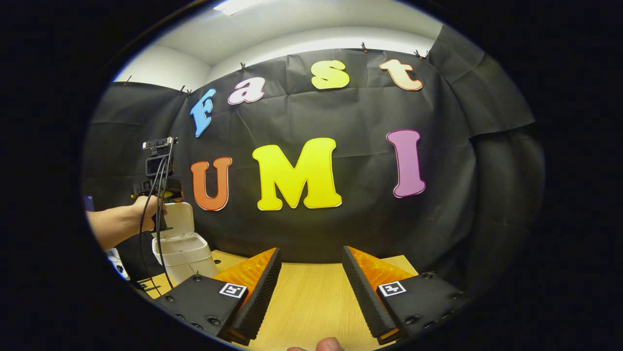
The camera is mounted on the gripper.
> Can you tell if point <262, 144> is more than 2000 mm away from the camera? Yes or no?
No.
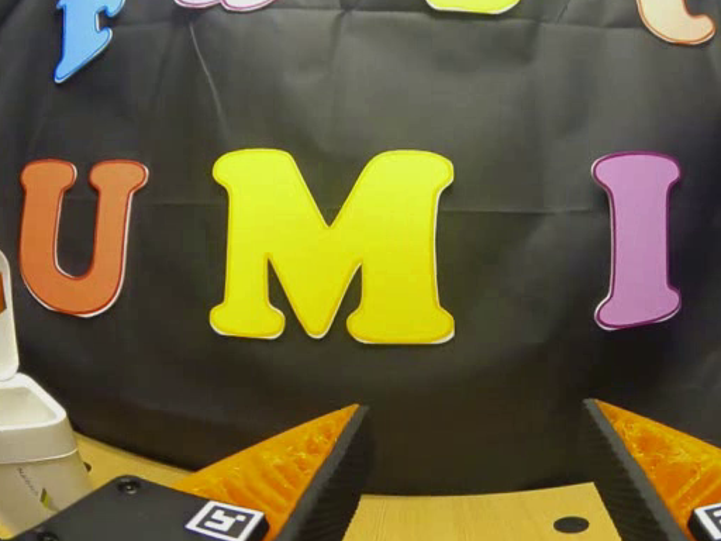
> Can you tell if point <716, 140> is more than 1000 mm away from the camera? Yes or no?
No.
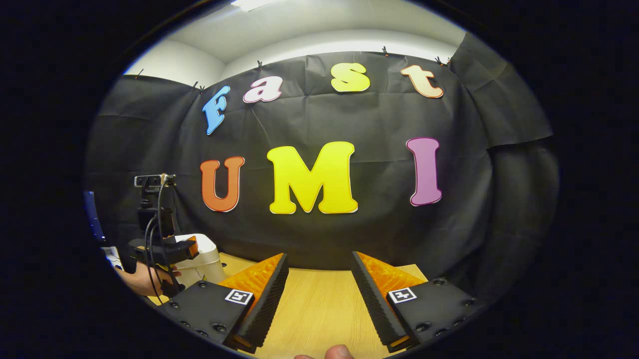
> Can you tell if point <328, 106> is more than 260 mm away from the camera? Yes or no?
Yes.
